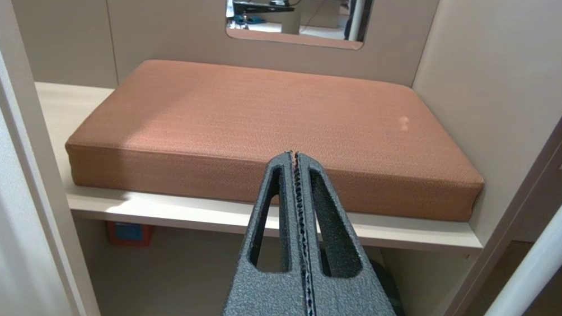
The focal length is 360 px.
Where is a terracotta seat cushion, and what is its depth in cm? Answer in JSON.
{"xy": [268, 126], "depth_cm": 65.8}
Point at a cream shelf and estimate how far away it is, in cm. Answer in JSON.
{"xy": [178, 207], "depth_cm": 59.8}
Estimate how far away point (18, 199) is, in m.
0.434
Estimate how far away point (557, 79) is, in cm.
46.0
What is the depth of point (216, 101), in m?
0.727
